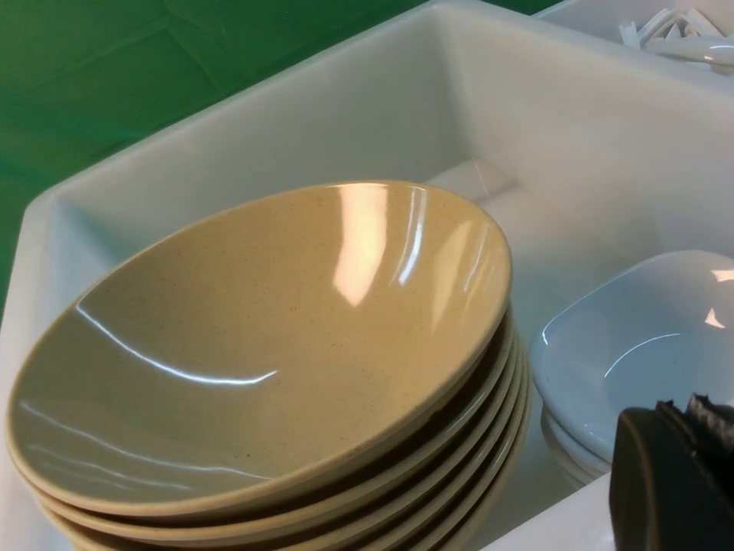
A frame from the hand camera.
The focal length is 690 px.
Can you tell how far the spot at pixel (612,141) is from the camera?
Looks like 441 mm.
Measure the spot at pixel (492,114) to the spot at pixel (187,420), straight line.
They're about 376 mm apart.
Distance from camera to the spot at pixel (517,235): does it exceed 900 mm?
no
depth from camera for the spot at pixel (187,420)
348 mm or so.
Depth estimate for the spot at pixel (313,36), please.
It's 646 mm away.
